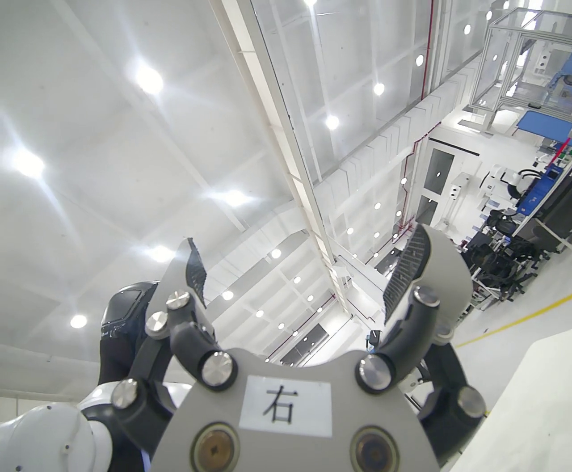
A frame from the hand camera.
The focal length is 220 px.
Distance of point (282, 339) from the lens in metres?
7.78

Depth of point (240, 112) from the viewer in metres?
3.74

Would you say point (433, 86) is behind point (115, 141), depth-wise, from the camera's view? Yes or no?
Yes

